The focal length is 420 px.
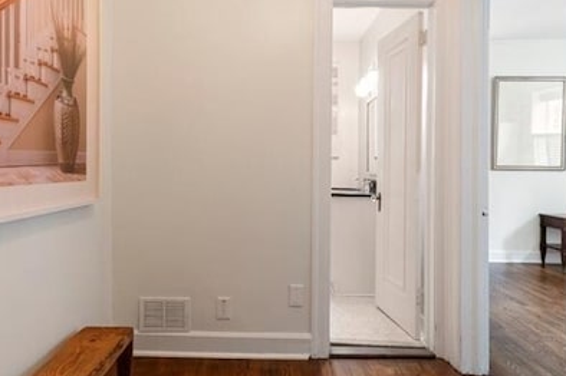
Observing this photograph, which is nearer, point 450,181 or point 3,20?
point 3,20

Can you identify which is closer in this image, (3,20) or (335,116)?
(3,20)

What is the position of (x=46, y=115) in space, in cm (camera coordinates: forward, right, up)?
(173, -101, 31)

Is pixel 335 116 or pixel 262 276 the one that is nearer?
pixel 262 276

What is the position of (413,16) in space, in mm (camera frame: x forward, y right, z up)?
(2821, 859, 1143)

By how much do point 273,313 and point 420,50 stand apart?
1913 mm

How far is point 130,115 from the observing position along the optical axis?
2492 mm

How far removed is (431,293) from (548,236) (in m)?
3.54

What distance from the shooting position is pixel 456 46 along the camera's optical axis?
241cm

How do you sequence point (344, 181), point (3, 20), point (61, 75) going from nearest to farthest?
point (3, 20), point (61, 75), point (344, 181)

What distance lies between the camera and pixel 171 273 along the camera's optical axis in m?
2.54

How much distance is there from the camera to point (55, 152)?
1.79 m

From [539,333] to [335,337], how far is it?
1.47 metres

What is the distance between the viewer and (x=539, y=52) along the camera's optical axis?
522 centimetres

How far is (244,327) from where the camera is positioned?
2556 millimetres

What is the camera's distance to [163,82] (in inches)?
98.4

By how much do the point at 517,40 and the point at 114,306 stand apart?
5.37m

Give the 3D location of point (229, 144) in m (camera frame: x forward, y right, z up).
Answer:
(2.52, -0.33, 0.26)

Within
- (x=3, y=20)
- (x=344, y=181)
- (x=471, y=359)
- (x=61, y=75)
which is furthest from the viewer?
(x=344, y=181)

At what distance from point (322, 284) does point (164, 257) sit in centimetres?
98

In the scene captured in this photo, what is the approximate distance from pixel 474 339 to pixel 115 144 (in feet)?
7.80

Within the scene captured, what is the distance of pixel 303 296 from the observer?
8.38 ft

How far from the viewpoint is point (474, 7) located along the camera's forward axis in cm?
239
